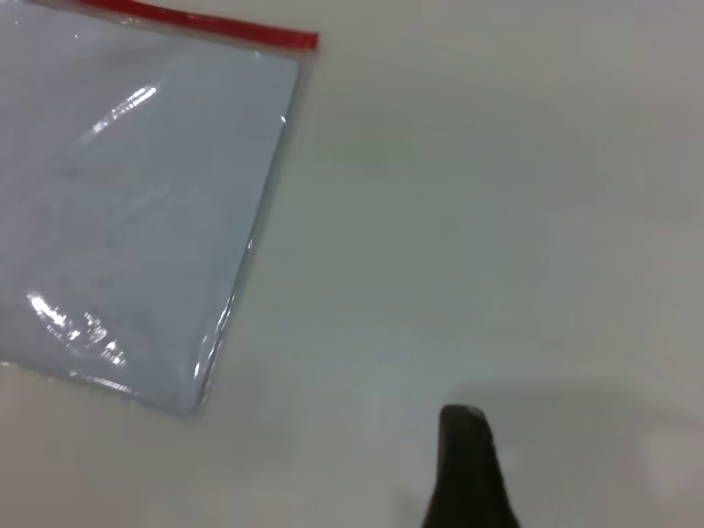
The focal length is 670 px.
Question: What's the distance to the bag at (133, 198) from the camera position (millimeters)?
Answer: Approx. 406 mm.

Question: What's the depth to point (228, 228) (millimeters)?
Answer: Approx. 397 mm.

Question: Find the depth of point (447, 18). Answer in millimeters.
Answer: Approx. 411 mm.

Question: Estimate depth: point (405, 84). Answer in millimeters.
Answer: Approx. 405 mm.

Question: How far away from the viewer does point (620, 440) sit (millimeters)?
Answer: Approx. 354 mm.

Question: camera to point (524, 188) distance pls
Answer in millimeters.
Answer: Approx. 386 mm.

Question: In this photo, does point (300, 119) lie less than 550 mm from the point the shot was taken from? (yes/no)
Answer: Yes.

